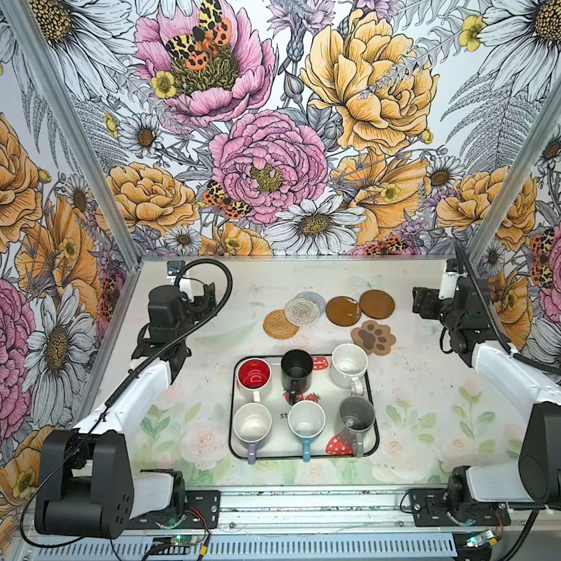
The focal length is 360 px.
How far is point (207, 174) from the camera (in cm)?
104.3
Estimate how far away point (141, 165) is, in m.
1.023
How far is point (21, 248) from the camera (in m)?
0.754
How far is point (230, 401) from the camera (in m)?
0.897
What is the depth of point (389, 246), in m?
1.264
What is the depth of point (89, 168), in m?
0.981
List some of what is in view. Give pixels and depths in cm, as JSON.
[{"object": "grey mug", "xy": [356, 413], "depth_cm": 85.2}, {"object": "white tray with strawberries", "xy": [263, 421], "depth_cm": 85.4}, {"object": "white mug blue handle", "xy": [306, 421], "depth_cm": 85.8}, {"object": "black mug", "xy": [297, 365], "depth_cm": 92.1}, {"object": "red interior mug", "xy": [254, 374], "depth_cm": 93.2}, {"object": "white mug purple handle", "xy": [252, 422], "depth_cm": 86.0}]
